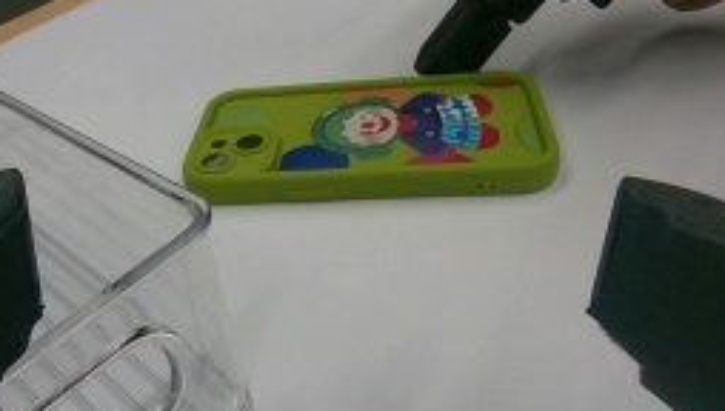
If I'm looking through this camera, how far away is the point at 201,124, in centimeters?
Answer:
Roughly 28.5 centimeters from the viewpoint.
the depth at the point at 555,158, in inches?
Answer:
9.8 inches, roughly.
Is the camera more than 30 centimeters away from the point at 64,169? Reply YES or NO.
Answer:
NO.
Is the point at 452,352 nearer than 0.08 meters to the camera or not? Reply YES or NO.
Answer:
NO.
